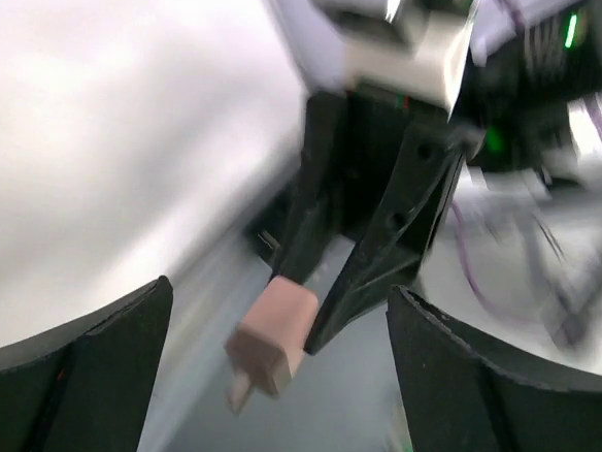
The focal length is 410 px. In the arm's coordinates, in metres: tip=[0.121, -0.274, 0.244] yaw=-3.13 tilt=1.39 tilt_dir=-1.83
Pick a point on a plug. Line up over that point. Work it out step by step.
Plug: at (266, 344)
Spot straight below the gripper: (7, 335)
Offset right in the image: about 0.020 m
Offset up in the image: about -0.016 m
Image right, in the arm's axes = (cos(yaw), sin(yaw)) = (cos(-3.13), sin(-3.13)) = (-1.000, -0.012)
Image up, in the arm's axes = (-sin(yaw), cos(yaw)) = (0.012, -1.000)
Move = offset right * image right + offset up * image up = 0.020 * (-1.000, -0.012) + (-0.016) * (0.012, -1.000) = (-0.020, 0.016) m
Target = tip + move = (0.121, -0.274) + (-0.020, 0.016) = (0.101, -0.258) m
Length of the move = sqrt((-0.020)^2 + 0.016^2) = 0.026 m
Lined up to begin with (within 0.02 m)? 0.026 >= 0.02, so no
